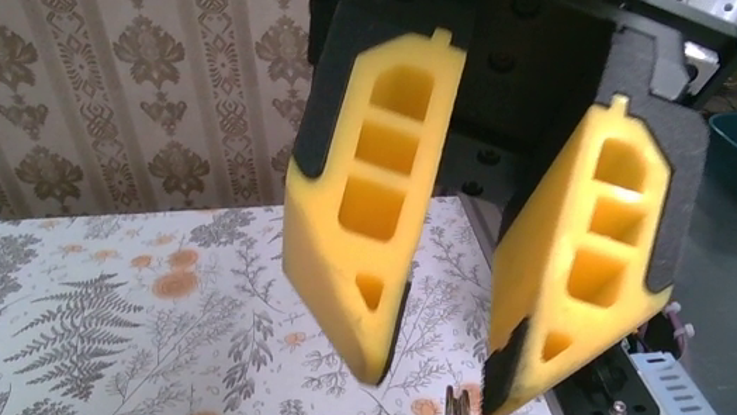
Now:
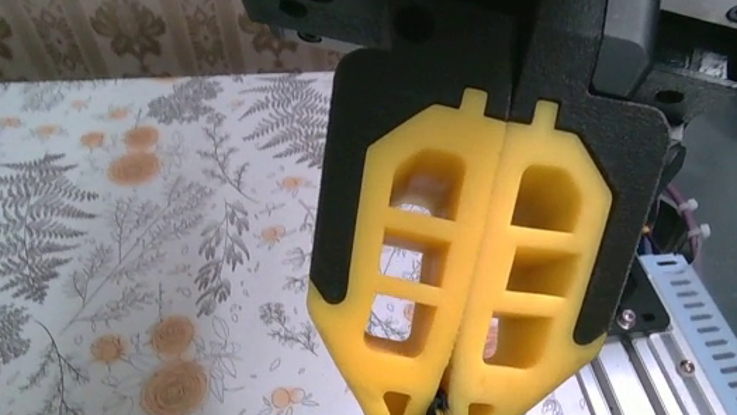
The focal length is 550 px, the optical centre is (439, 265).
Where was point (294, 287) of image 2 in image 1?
[312, 385]
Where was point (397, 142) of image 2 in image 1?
moved
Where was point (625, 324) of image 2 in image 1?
[617, 414]
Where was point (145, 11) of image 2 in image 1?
[194, 157]
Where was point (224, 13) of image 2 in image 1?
[260, 156]
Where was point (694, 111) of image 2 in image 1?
moved
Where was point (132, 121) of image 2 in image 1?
[176, 245]
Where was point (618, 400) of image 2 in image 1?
out of view
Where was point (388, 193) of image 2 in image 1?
moved
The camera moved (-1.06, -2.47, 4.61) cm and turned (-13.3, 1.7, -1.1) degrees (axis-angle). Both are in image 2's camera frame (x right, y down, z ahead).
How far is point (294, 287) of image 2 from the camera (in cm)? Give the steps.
Same point in image 1: (312, 385)
Lens distortion: small
With the camera's turn undone = (312, 385) rotated by (13.3, -1.7, 1.1) degrees = (297, 253)
Disparity in y = 253 - 287 = -34 px
Pixels from centre = 253 - 265 = -12 px
Depth = (focal length * move down - pixels from centre * move ahead) / disparity = (550 * (-2.47) - (-12) * 4.61) / (-34) = (-1358.5 - (-55.32)) / (-34) = -1303.18 / (-34) = 38.3 cm
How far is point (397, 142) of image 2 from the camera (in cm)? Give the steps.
Same point in image 1: it moved, so can't triangulate
Depth ≈ 8.2 cm
